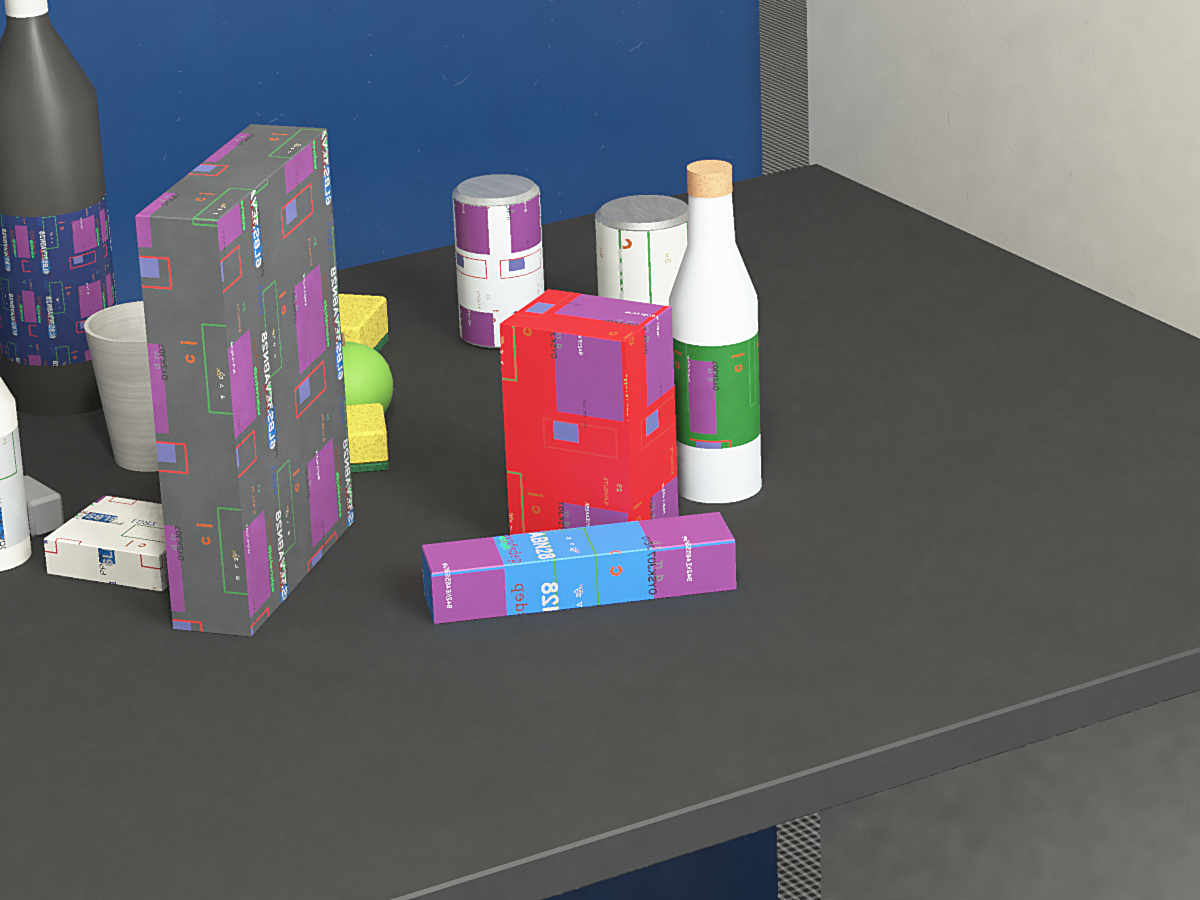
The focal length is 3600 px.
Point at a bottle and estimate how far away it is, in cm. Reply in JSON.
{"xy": [715, 349], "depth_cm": 241.5}
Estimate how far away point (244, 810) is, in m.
2.07
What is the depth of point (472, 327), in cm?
274.0
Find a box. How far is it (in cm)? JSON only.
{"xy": [112, 545], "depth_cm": 236.5}
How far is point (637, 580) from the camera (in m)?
2.31
